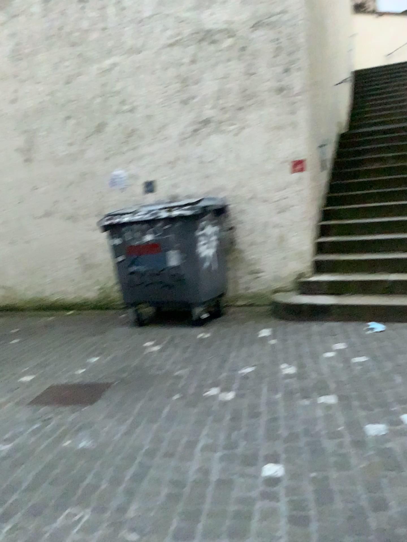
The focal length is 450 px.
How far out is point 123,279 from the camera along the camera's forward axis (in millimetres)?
4980

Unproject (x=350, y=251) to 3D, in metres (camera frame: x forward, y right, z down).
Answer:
(4.94, 1.62, -0.14)

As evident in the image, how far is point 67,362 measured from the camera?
396 centimetres

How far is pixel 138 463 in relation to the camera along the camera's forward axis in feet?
7.72

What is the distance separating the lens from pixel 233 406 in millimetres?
2820

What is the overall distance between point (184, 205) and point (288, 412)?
265 centimetres

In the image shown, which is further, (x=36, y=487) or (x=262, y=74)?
(x=262, y=74)

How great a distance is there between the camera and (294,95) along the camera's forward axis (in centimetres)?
469

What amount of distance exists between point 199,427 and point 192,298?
2059mm

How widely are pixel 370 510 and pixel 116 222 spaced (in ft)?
12.3

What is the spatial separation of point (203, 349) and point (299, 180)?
2.10m

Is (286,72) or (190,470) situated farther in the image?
(286,72)

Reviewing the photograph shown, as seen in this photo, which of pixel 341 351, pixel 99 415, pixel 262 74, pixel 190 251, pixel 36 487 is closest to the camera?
pixel 36 487

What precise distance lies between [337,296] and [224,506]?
112 inches

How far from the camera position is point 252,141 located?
16.1 ft

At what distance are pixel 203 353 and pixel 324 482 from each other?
1840 millimetres

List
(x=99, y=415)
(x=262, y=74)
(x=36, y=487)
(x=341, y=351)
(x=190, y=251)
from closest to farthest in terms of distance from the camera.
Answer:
(x=36, y=487)
(x=99, y=415)
(x=341, y=351)
(x=190, y=251)
(x=262, y=74)

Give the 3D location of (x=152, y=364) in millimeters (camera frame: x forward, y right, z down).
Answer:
(3697, -412, 818)

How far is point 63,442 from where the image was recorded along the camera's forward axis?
2.63m

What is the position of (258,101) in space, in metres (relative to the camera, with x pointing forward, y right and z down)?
(4.86, 0.61, -1.77)

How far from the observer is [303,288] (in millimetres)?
4645

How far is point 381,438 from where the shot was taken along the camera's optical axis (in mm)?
2348

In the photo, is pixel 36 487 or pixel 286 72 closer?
pixel 36 487
